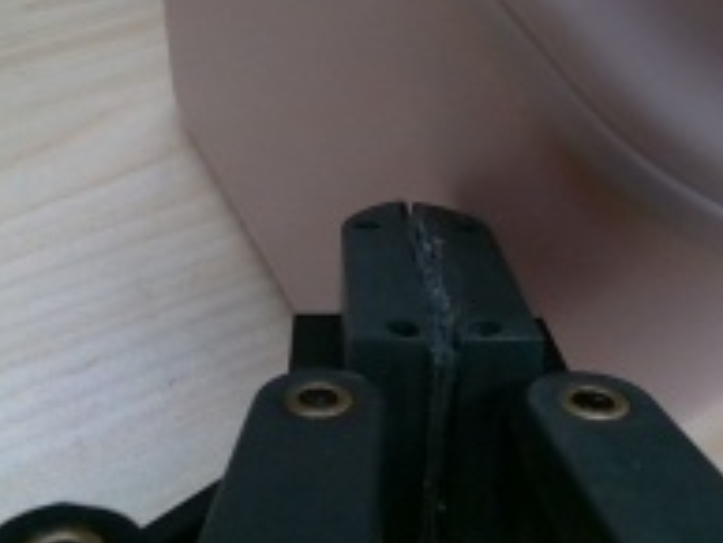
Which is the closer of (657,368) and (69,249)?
(657,368)

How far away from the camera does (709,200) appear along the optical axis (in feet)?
0.241

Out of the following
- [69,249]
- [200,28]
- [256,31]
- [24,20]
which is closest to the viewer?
[256,31]

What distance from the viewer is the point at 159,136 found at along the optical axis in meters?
0.219

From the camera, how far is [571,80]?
7.4 centimetres

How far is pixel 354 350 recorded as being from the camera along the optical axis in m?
0.082

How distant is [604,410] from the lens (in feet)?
0.247

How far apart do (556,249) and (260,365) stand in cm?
11.2

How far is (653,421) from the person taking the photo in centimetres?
7.2

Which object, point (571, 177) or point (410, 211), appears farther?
point (410, 211)

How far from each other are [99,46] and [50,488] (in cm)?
12.8

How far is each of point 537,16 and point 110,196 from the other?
6.20 inches

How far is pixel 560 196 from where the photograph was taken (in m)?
0.085

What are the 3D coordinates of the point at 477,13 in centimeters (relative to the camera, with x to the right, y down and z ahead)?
(1.1, -2.5, 7.8)

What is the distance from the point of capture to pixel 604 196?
80 millimetres

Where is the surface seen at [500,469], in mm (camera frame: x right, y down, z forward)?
(14, 20, 83)

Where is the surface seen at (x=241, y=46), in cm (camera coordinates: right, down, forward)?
(-2.4, -4.4, 15.7)

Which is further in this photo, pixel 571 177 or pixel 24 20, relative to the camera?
pixel 24 20

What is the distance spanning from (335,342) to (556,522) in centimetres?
3.4

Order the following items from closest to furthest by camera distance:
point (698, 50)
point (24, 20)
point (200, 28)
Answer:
point (698, 50)
point (200, 28)
point (24, 20)

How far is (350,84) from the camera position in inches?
4.35
